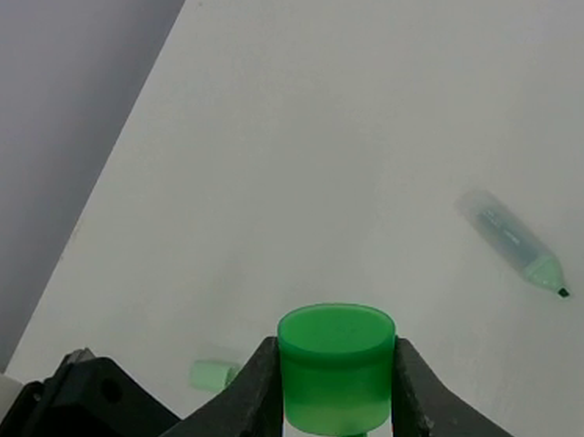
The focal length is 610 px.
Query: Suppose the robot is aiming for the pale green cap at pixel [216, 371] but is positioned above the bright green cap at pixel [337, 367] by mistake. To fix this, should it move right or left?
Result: left
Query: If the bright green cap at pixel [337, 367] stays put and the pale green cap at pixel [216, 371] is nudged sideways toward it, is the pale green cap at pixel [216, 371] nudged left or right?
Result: right
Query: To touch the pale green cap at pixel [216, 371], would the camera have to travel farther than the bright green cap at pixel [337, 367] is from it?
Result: yes
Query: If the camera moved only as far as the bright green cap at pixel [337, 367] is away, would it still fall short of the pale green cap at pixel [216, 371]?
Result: yes
